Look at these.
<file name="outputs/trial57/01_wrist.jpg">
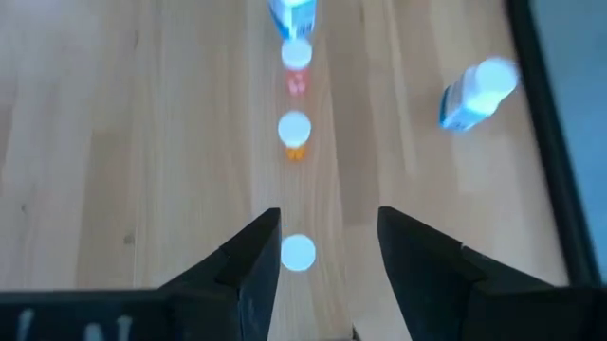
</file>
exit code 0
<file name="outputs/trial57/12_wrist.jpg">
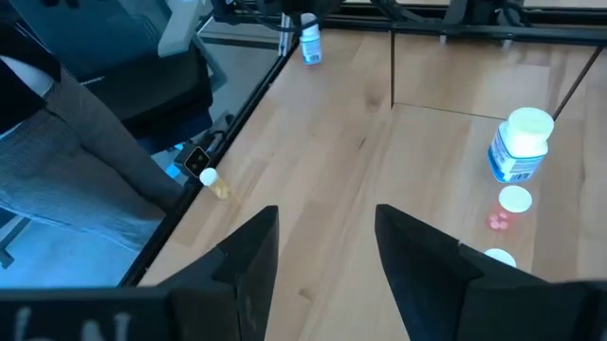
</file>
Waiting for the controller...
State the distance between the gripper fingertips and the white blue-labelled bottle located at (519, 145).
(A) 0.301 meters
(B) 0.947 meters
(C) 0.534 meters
A
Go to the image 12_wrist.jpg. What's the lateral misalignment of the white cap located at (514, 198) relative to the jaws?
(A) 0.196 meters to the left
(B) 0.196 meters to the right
B
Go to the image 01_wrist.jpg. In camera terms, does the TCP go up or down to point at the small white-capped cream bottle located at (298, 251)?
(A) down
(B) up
A
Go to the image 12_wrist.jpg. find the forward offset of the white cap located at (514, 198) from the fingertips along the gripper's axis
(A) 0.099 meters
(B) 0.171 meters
B
